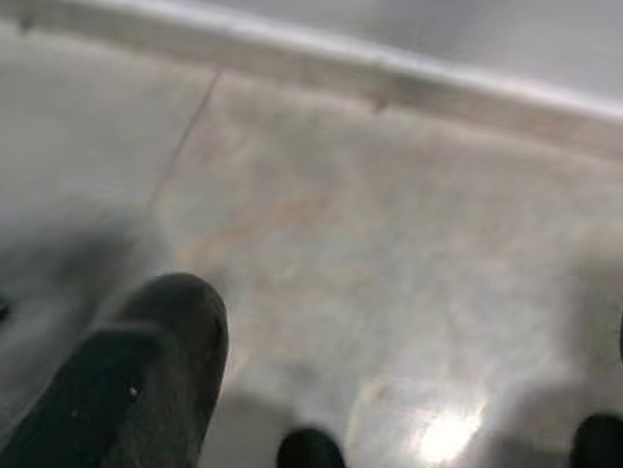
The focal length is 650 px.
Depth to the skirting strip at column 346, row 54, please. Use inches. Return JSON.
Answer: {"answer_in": 24.5}
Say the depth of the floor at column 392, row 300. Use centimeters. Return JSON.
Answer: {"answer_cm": 67.1}
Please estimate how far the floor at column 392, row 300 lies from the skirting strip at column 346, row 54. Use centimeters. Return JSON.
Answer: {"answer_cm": 25.2}
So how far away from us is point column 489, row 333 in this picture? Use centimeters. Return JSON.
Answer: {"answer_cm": 66.0}
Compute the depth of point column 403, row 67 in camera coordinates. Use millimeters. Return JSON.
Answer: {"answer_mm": 618}
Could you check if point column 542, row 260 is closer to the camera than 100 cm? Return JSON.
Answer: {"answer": true}
